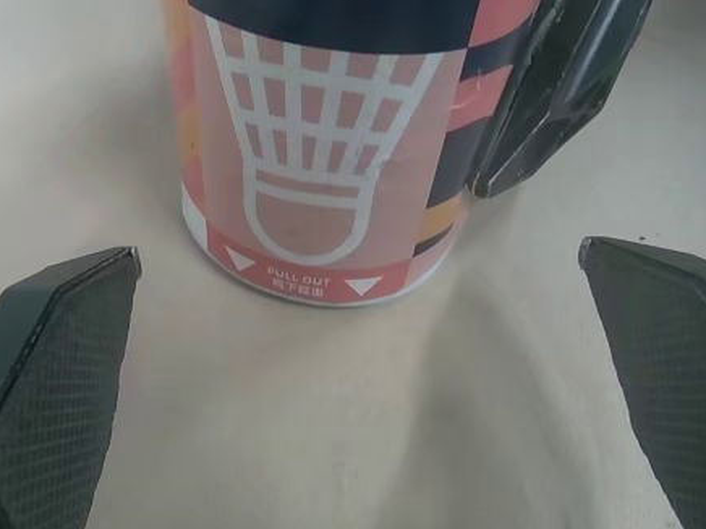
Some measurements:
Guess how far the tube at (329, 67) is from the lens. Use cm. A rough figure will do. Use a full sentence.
The tube at (329, 67) has a depth from the camera of 8 cm.
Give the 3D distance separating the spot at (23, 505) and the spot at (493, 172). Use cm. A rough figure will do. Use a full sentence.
The spot at (493, 172) lies at a distance from the spot at (23, 505) of about 9 cm.
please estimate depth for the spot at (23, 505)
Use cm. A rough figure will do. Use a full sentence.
In camera coordinates, the spot at (23, 505) has a depth of 6 cm.
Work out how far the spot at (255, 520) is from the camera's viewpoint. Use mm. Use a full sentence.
The estimated depth of the spot at (255, 520) from the camera is 93 mm.
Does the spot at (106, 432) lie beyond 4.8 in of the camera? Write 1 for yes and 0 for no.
0
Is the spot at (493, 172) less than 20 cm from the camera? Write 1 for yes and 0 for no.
1
